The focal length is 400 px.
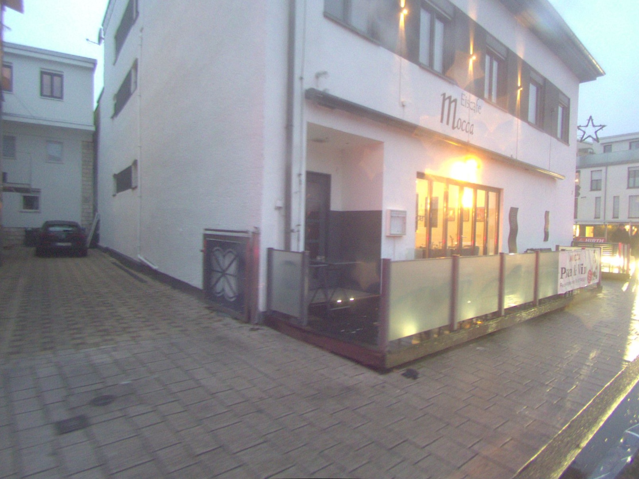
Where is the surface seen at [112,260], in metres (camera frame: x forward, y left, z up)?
(15.17, 7.90, -0.79)

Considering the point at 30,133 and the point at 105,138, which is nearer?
the point at 105,138

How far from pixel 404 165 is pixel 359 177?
0.90 metres

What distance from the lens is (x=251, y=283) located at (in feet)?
19.1

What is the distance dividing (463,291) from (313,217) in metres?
3.43

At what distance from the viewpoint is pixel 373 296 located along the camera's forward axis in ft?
25.1

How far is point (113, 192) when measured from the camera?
17.4 m

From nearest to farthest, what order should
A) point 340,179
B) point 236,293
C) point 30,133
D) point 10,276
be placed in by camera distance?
point 236,293 < point 340,179 < point 10,276 < point 30,133

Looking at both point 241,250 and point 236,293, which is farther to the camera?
point 236,293

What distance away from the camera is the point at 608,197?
45.9 metres

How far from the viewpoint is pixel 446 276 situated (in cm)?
477

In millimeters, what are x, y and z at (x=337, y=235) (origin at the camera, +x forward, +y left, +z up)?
(8092, -367, 80)

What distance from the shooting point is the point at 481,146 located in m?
9.44

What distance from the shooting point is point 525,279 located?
6.55 meters

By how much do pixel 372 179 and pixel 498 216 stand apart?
18.0ft

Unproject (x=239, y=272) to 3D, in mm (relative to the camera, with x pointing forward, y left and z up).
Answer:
(5991, 1209, -469)

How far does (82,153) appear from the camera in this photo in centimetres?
2177

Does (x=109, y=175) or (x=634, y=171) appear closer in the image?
(x=109, y=175)

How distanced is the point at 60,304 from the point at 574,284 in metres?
9.65

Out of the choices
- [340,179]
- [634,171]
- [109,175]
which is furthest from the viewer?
[634,171]

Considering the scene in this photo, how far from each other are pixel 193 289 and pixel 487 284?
5.52 meters

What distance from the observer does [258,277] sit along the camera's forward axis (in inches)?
220

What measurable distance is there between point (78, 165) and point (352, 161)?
64.5ft
